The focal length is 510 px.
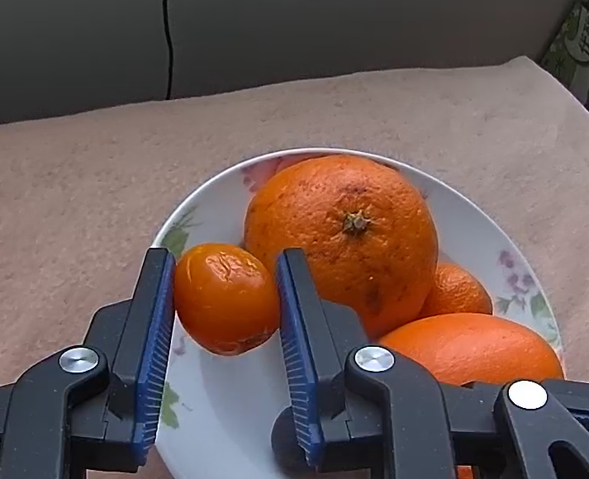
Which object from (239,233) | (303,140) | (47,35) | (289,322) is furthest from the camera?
(47,35)

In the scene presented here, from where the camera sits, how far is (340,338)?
0.10 metres

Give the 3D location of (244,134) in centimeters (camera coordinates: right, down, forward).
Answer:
(-2.7, -5.6, 26.5)

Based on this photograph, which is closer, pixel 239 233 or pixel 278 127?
pixel 239 233

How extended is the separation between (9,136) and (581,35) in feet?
2.74

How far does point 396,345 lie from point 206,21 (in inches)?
12.97

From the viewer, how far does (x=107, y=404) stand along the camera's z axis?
0.251ft

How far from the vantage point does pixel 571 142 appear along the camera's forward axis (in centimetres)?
36.9

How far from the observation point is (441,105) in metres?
0.34

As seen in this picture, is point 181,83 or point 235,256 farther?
point 181,83

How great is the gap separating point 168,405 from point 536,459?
0.11 metres

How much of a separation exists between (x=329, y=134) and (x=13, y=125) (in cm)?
17.2

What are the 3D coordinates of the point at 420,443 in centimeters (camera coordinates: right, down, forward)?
(1.9, 3.0, 6.9)

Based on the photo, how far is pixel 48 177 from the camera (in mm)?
210

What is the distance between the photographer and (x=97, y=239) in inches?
7.95

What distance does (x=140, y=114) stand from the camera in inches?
9.91

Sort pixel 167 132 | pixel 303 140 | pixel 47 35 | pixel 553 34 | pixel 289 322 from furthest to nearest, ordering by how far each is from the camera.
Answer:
pixel 553 34, pixel 47 35, pixel 303 140, pixel 167 132, pixel 289 322

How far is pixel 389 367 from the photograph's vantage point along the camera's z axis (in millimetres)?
84

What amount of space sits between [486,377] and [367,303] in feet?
0.15

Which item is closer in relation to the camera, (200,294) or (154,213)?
(200,294)

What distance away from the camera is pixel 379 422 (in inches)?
3.08

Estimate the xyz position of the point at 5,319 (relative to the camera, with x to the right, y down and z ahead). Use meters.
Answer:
(-0.107, 0.035, 0.169)

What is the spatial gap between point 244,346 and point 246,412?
71mm
